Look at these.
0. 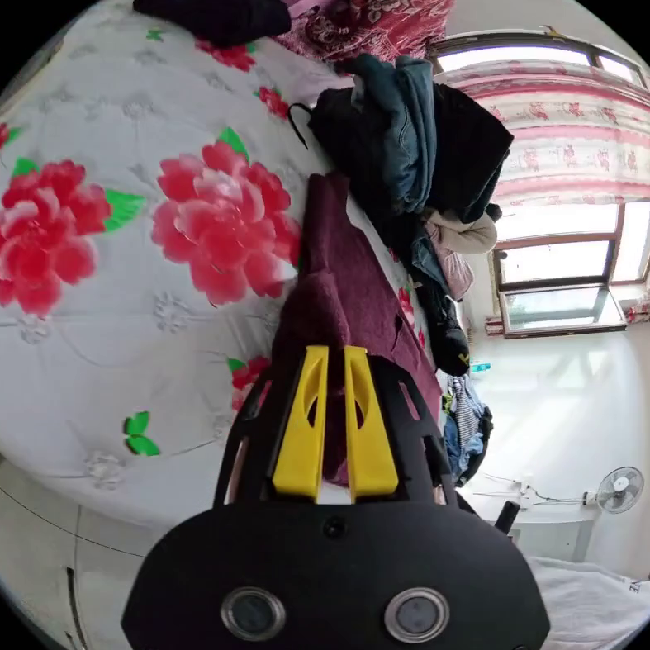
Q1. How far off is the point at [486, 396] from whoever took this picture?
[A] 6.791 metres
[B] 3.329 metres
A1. [B] 3.329 metres

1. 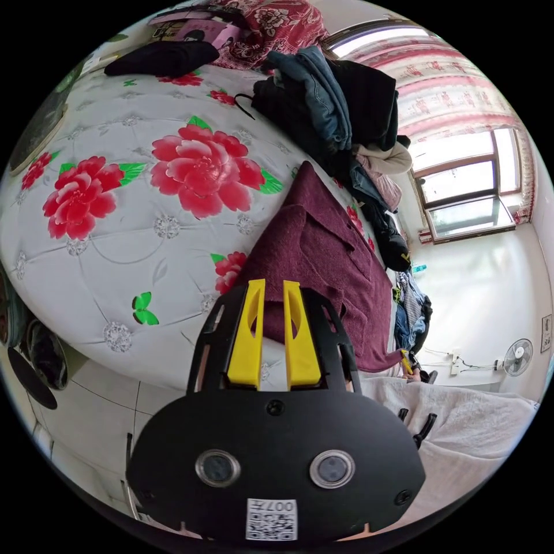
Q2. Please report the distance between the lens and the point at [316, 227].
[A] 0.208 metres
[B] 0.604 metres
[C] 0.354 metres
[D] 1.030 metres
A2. [B] 0.604 metres

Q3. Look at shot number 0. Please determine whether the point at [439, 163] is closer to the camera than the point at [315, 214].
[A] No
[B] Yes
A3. [A] No

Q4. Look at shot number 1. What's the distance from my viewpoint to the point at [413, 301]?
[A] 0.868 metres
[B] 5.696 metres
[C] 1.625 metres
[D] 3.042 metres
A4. [C] 1.625 metres

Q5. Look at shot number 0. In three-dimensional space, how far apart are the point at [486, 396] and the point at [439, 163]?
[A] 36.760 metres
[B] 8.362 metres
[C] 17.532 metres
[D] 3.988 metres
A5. [D] 3.988 metres

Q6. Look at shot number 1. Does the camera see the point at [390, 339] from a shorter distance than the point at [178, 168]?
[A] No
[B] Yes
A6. [A] No

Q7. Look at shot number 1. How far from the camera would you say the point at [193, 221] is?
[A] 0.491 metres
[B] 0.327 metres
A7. [B] 0.327 metres

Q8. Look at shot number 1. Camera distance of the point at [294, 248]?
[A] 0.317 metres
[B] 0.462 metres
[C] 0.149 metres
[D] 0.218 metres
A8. [B] 0.462 metres

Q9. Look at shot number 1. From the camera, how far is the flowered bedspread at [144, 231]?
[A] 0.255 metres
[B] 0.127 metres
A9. [A] 0.255 metres

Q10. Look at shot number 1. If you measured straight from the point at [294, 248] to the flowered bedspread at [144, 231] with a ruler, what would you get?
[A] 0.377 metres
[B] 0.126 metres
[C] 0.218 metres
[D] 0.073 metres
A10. [A] 0.377 metres

